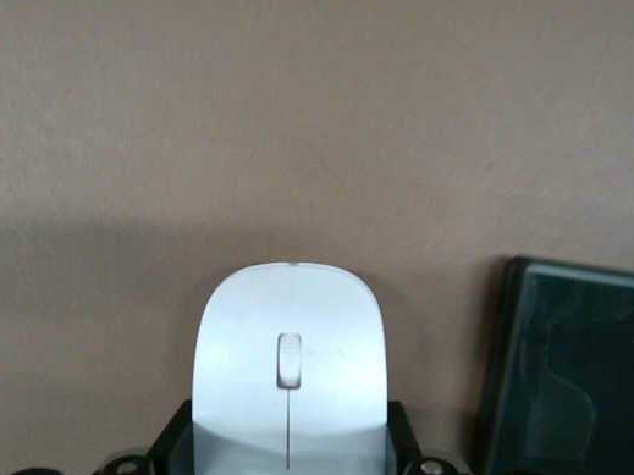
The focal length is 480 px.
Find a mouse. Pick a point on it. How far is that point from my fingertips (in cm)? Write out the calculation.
Where the fingertips would meet: at (292, 449), depth ≈ 16.4 cm
Mouse: at (290, 387), depth ≈ 13.5 cm
Ahead = object depth - fingertip depth = 13.5 - 16.4 = -2.9 cm
Right of the fingertips ≈ 0.1 cm
Down from the fingertips ≈ -2.9 cm
Total distance = sqrt(ahead^2 + right^2 + down^2) = sqrt((-2.9)^2 + 0.1^2 + (-2.9)^2) = 4.1 cm
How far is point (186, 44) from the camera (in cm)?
15.2
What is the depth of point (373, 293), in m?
0.157
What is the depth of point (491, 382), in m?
0.153
